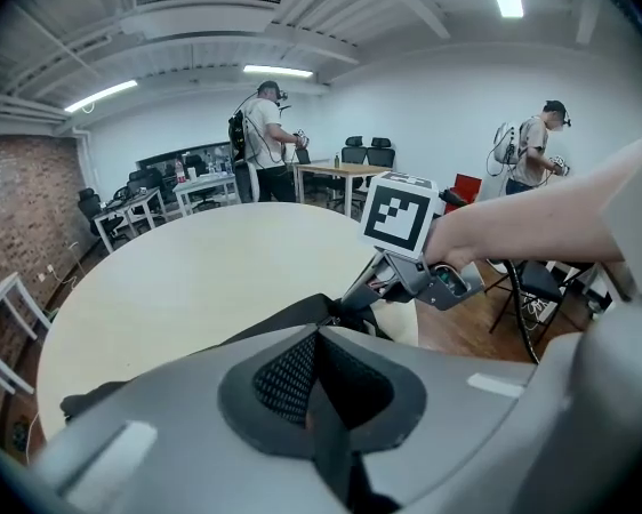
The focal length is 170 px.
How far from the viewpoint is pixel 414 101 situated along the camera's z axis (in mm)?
1830

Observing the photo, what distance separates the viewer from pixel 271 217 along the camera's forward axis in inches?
25.01

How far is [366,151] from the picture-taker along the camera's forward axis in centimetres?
244.5

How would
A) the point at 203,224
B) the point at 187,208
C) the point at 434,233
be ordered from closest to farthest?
the point at 434,233
the point at 203,224
the point at 187,208

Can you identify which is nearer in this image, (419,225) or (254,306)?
(419,225)

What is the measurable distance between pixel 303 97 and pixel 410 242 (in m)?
4.97

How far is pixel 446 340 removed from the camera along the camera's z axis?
0.93 metres

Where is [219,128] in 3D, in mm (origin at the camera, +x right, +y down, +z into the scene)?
(-2221, -2782, 2828)

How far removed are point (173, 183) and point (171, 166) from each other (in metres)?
0.39

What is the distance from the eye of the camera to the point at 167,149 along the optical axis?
243.8cm

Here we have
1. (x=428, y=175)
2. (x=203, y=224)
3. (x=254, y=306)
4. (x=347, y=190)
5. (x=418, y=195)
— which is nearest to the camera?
(x=418, y=195)

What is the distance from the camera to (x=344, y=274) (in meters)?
0.37

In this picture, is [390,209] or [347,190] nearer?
[390,209]

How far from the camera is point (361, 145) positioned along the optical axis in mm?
2431

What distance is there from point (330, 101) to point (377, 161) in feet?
6.98

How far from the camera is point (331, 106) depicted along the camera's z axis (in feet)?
10.12

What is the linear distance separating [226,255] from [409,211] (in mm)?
443

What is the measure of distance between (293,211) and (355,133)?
3.37 m

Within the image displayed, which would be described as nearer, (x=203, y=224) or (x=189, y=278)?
(x=189, y=278)

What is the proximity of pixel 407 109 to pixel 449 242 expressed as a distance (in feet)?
10.45

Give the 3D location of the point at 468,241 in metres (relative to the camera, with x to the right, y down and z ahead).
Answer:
(0.154, -0.013, 0.148)

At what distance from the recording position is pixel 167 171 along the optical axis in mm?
2725

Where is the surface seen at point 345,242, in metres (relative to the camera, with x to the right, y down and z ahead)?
(0.068, -0.040, 0.474)
